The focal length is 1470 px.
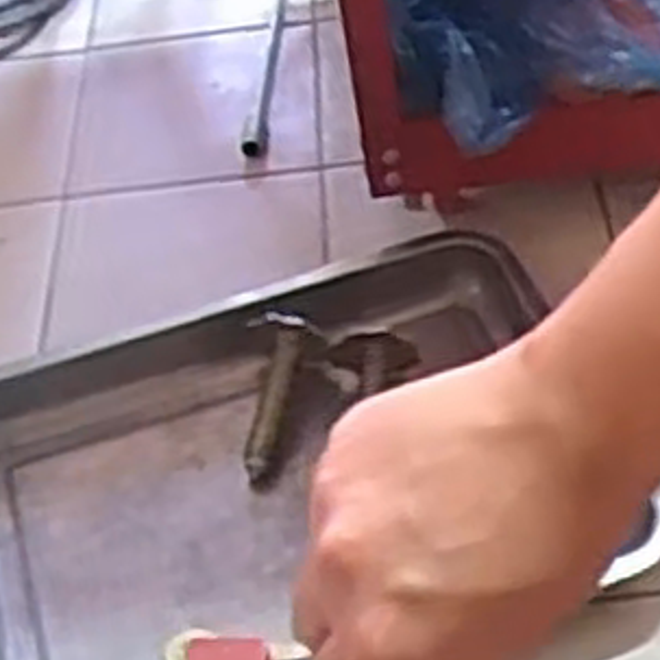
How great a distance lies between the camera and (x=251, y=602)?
83.8cm

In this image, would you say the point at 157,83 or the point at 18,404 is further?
the point at 157,83

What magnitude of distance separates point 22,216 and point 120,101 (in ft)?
0.50

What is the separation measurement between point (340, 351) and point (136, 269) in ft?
0.66

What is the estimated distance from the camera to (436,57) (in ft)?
2.94

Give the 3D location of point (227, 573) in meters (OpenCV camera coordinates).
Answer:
(-0.057, 0.135, 0.850)

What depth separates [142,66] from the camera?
1.17m

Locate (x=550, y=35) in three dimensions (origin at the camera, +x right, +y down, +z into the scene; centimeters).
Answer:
(13.8, -18.4, 90.7)

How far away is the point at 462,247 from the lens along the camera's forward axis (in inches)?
37.68

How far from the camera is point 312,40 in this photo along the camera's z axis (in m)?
1.17

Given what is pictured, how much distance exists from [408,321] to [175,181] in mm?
221

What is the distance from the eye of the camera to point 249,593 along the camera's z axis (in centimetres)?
84.1

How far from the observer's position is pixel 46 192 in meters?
1.08

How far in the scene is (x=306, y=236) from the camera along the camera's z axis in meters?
1.05

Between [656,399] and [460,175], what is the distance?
1.925 ft

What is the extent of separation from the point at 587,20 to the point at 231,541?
1.262 ft

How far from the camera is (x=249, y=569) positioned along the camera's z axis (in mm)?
850

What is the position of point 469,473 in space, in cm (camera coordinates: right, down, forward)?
(3.6, 3.7, 38.9)

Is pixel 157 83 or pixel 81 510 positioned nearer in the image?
pixel 81 510

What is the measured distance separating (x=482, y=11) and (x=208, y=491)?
0.34 meters

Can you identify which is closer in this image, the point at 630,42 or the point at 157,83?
the point at 630,42
